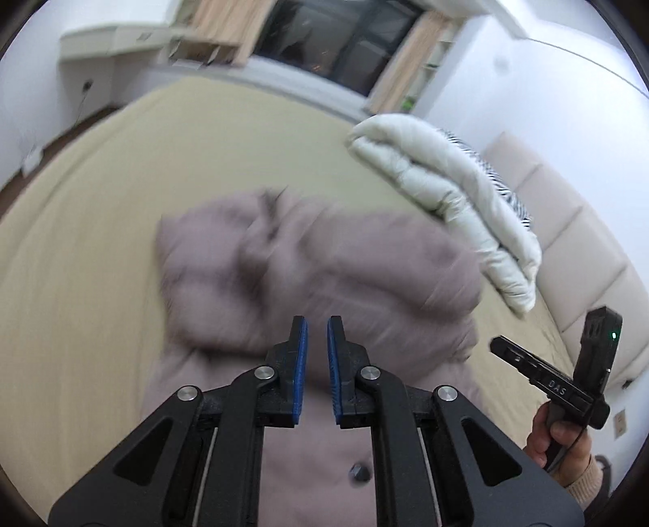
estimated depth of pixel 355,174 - 79 centimetres
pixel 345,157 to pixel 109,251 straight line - 85 centimetres
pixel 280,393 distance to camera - 7 centimetres
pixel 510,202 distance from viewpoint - 69 centimetres
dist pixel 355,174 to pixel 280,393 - 81 centimetres
